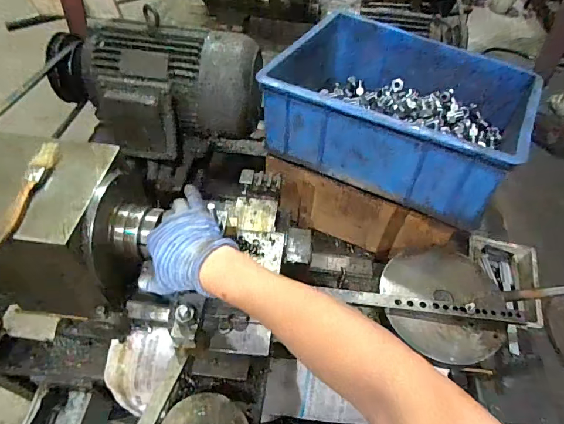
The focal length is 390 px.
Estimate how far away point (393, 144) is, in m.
0.599
